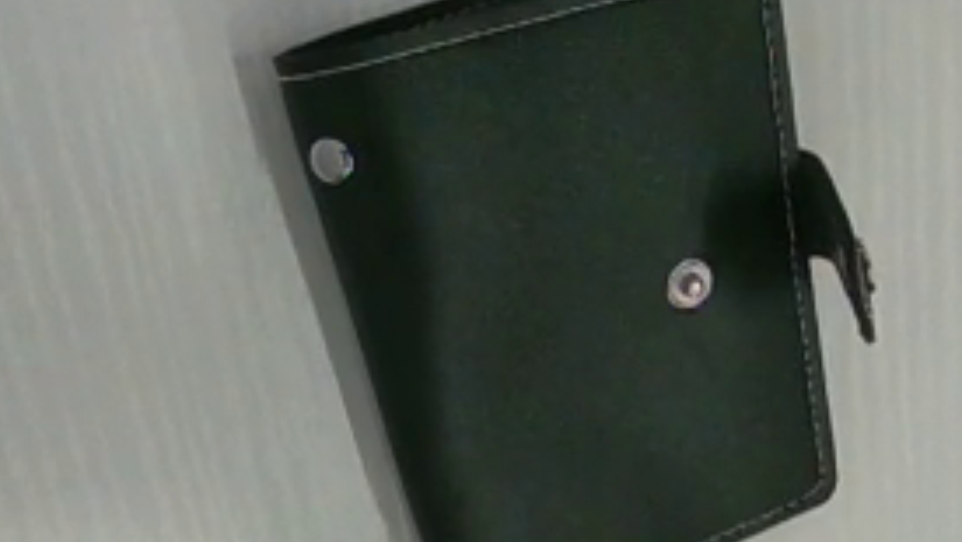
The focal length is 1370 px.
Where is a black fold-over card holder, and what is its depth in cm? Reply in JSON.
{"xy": [568, 190], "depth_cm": 21.7}
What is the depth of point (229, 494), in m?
0.22
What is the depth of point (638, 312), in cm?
22.9
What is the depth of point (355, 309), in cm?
21.1
